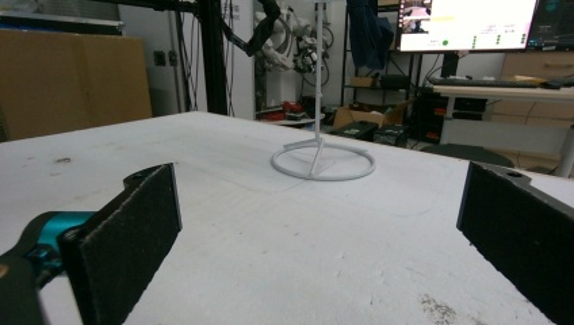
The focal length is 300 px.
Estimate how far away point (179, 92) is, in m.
2.19
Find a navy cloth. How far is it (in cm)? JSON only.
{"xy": [371, 35], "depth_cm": 26.4}
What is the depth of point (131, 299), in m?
0.07
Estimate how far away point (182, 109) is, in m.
2.23
